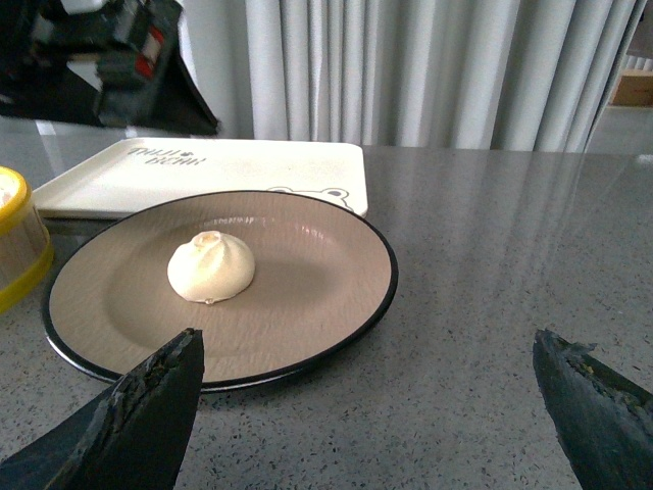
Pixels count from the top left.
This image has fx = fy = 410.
Operator: Length of the straight line joining the yellow-rimmed wooden steamer basket @ <15, 234> and the off-white pleated bun @ <209, 267>?
a. 9.1 centimetres
b. 17.1 centimetres
Robot: b. 17.1 centimetres
Operator: Distance of the beige plate @ <305, 276> from the lens?
a. 144.6 centimetres
b. 66.4 centimetres
c. 314.8 centimetres
d. 30.5 centimetres
Robot: d. 30.5 centimetres
Operator: How much is the width of the off-white pleated bun @ <209, 267>?
a. 2.6 centimetres
b. 5.8 centimetres
Robot: b. 5.8 centimetres
Operator: In this picture, how far from the camera is the off-white pleated bun @ <209, 267>?
a. 40.3 centimetres
b. 26.4 centimetres
Robot: b. 26.4 centimetres
Operator: Which is nearest the camera out of the cream tray @ <205, 169> and the yellow-rimmed wooden steamer basket @ <15, 234>?
a. the yellow-rimmed wooden steamer basket
b. the cream tray
Robot: a. the yellow-rimmed wooden steamer basket
